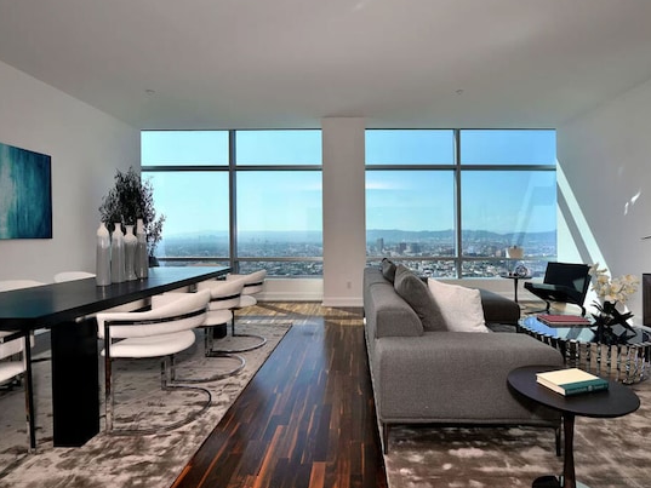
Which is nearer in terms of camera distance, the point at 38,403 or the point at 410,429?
the point at 410,429

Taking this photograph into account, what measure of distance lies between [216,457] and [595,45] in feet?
15.8

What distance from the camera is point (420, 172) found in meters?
6.97

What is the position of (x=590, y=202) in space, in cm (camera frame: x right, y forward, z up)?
(407, 583, 63)

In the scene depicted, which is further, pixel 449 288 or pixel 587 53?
pixel 587 53

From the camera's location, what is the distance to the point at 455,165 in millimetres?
6915

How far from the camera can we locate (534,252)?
6927 millimetres

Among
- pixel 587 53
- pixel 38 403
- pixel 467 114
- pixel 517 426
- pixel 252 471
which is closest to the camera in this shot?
pixel 252 471

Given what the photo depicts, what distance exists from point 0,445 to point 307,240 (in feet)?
16.9

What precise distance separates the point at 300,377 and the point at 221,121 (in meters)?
4.61

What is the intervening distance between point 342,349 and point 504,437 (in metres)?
1.95

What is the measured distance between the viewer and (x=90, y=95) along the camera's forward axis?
518 centimetres

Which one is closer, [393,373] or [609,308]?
[393,373]

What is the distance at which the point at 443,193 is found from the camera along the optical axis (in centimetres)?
697

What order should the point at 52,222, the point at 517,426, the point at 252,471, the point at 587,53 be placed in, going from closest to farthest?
the point at 252,471
the point at 517,426
the point at 587,53
the point at 52,222

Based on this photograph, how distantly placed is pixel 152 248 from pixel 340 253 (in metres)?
3.13

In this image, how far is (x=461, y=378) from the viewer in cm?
204

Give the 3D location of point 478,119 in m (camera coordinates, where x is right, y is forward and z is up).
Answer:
(2.47, 6.17, 2.01)

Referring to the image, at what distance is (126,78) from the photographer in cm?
461

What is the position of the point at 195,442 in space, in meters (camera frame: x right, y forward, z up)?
(-0.73, 2.20, -1.12)

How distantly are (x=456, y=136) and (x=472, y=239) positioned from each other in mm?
1881

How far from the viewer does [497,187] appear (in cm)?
694

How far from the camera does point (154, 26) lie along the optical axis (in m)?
3.47
